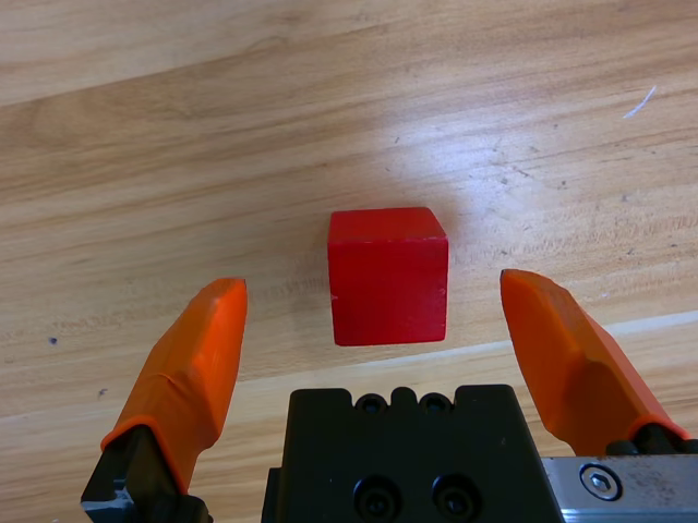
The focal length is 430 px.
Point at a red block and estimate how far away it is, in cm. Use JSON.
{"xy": [386, 253], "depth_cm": 14.1}
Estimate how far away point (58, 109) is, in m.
0.164
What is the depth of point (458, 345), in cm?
20.1
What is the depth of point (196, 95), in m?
0.162
